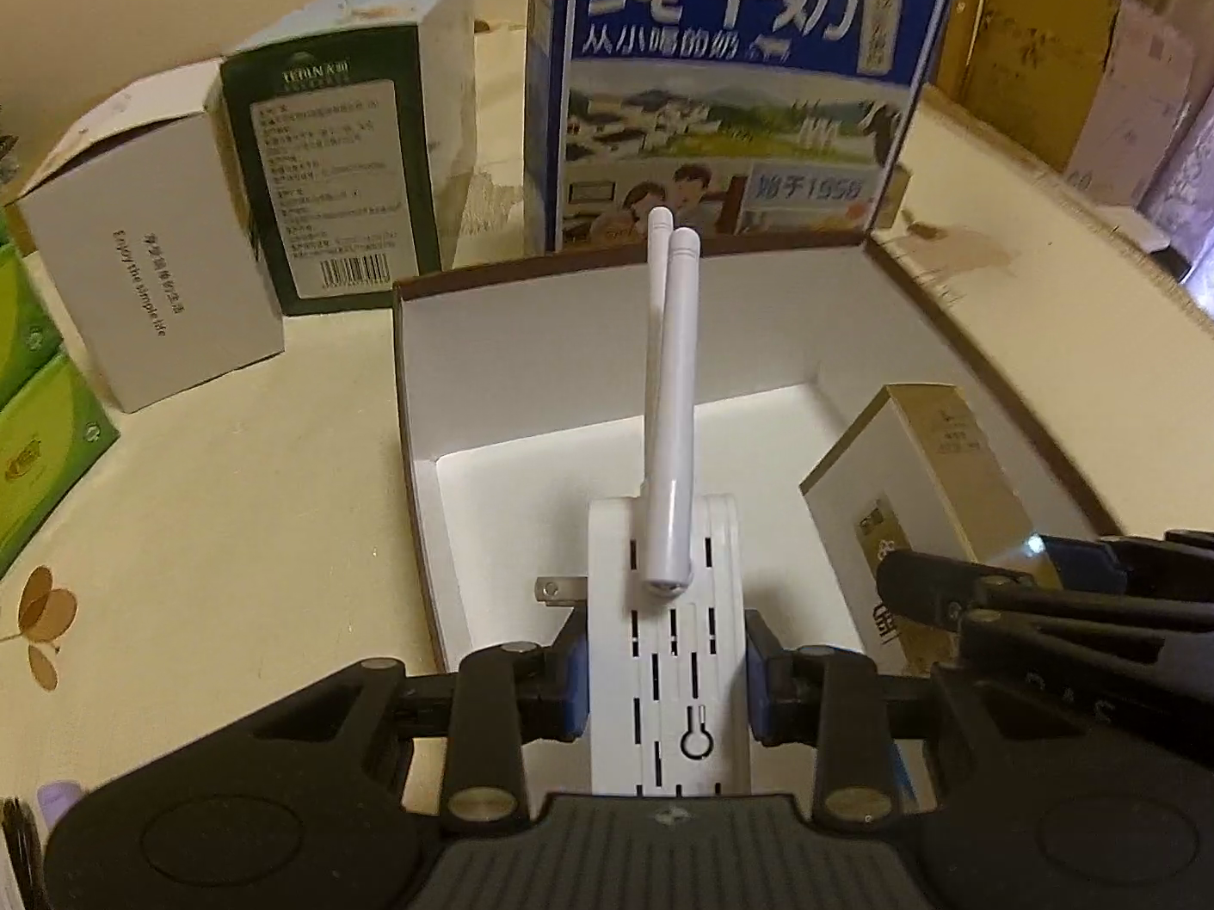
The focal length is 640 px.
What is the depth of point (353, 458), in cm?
32.9
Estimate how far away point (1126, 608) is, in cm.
9.9
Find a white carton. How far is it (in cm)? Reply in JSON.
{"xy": [174, 246], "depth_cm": 27.2}
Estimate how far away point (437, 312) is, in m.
0.262
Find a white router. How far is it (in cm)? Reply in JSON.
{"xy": [667, 618], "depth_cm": 12.8}
